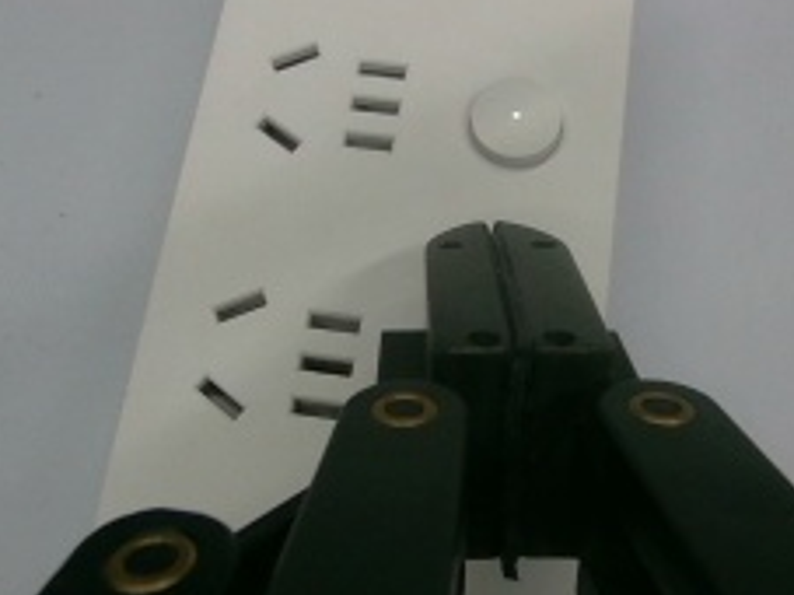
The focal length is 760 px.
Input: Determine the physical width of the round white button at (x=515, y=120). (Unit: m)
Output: 0.014 m
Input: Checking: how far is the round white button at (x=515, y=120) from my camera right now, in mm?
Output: 118 mm
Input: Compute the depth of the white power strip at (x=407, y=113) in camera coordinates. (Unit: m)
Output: 0.121 m
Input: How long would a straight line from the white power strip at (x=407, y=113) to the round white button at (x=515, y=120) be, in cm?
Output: 1.7 cm
